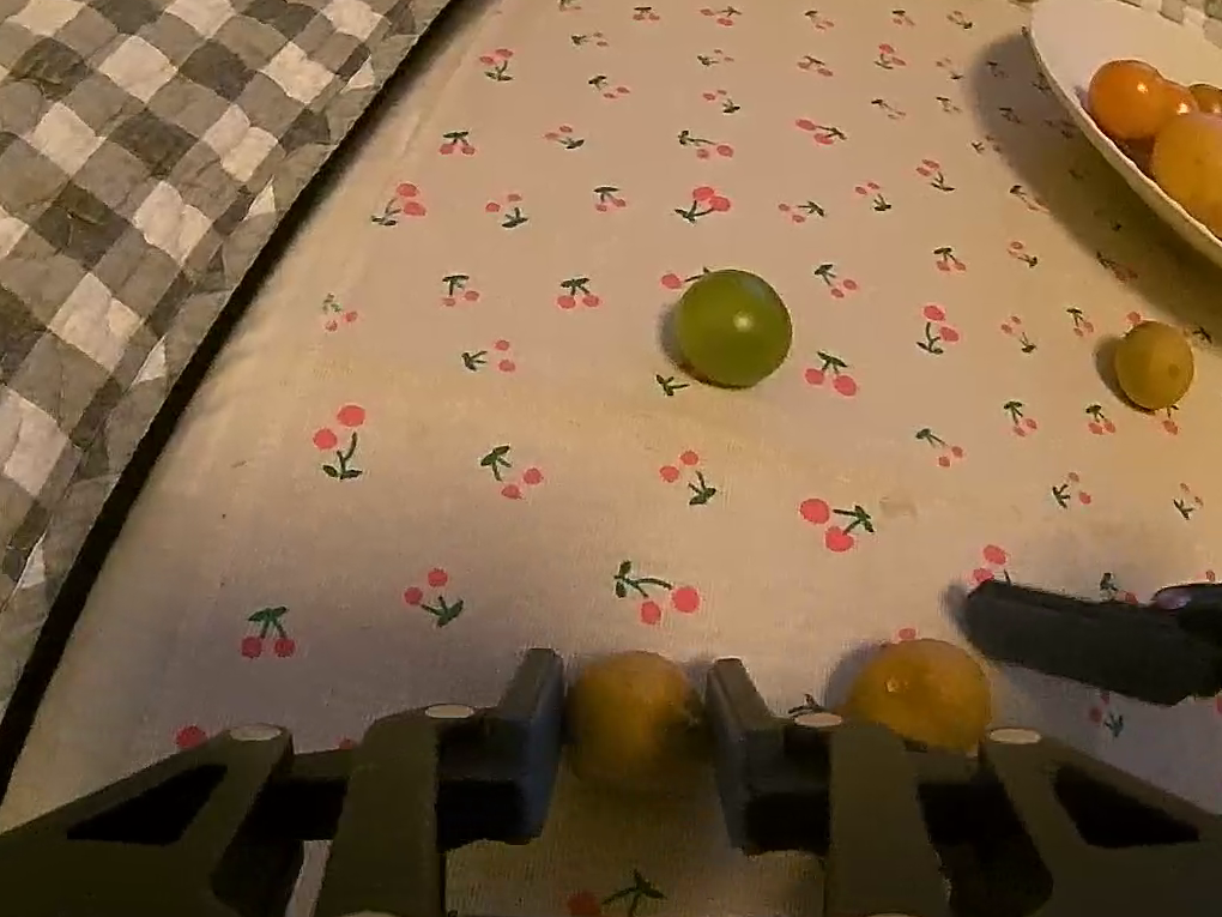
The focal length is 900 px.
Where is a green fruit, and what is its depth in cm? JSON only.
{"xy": [733, 327], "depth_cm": 20.2}
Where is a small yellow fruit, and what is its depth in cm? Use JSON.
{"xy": [1151, 363], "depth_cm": 22.8}
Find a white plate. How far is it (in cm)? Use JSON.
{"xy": [1077, 48], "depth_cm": 30.6}
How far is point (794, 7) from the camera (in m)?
0.33
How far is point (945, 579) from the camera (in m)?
0.20
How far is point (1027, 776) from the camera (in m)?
0.08
